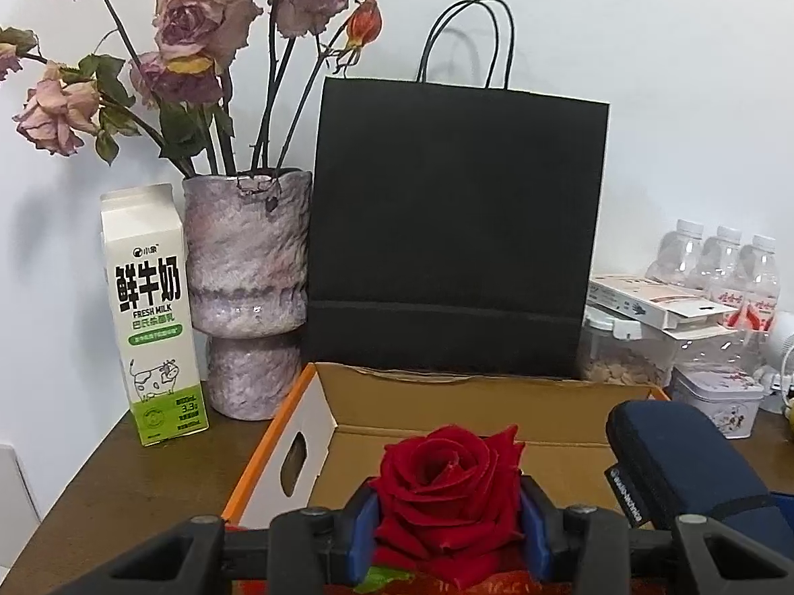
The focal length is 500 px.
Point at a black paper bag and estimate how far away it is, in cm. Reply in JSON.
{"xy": [454, 212], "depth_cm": 41.4}
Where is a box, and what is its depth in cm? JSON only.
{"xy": [140, 221], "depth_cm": 35.0}
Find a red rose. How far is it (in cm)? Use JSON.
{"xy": [446, 488], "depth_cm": 12.9}
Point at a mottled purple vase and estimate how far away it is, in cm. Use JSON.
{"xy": [244, 227], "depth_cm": 38.4}
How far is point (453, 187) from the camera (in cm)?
40.6
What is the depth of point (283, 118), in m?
0.458
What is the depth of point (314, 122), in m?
0.467
